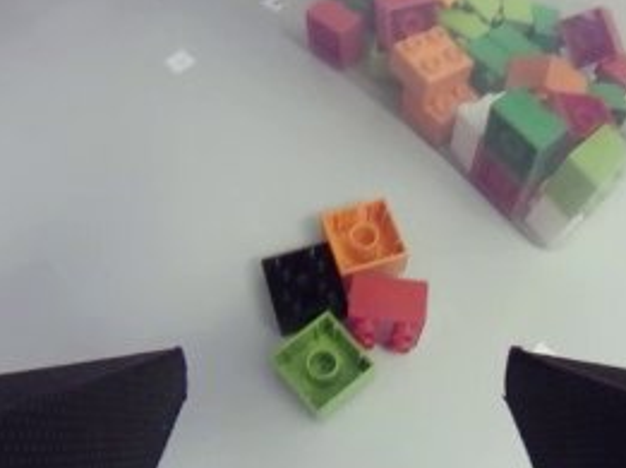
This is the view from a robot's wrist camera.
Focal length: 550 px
Question: To reach the red duplo brick at (334, 25), which way would the orange brick at (430, 61) need to slide across the image, right or left?
Answer: Left.

Question: For the orange brick at (430, 61), the stationary target, which direction must the green brick at (322, 366) be moved horizontally in the image?
Answer: Right.

Question: Is the green brick at (322, 366) wider than 1 centimeter in width? Yes or no?
Answer: Yes.

Question: On the screen, to get to the green brick at (322, 366), which vertical direction does the orange brick at (430, 61) need to take?
Answer: Down.

